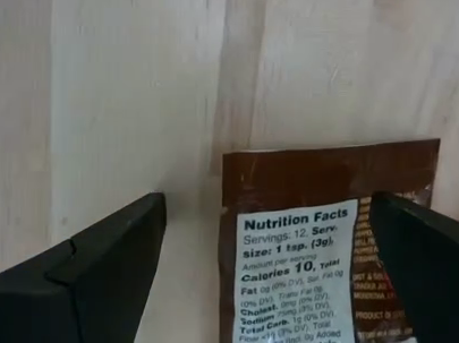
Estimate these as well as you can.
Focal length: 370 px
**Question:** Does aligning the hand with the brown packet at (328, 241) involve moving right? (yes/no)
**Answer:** yes

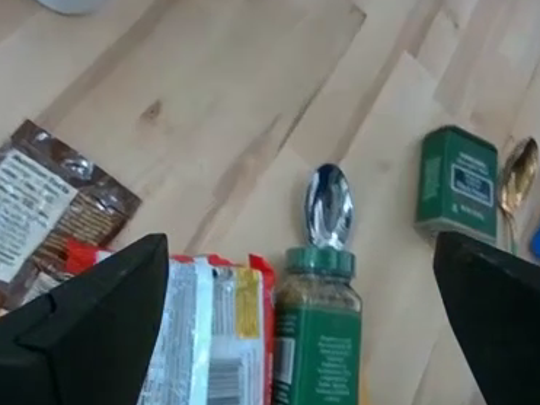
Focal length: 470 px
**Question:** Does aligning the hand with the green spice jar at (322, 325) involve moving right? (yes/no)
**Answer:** yes

